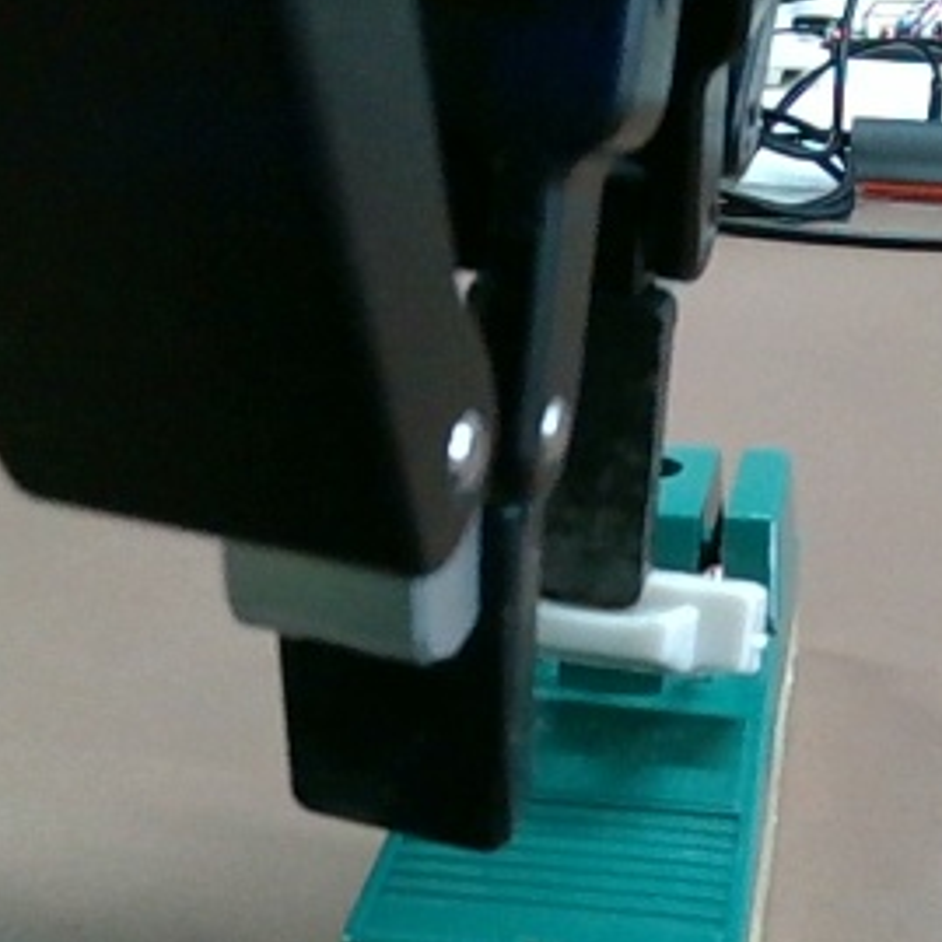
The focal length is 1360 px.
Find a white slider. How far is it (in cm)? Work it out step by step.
Location: (695, 625)
Endpoints: (653, 572), (653, 667)
Size in the image = 667 − 572 = 95 px
Physical size ≈ 1.2 cm
Distance = focal length × physical size ÷ size in the image = 1360 × 1.2 ÷ 95 = 17.2 cm
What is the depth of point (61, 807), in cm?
21.1
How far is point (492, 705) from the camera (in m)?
0.124
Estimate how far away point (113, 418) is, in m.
0.088
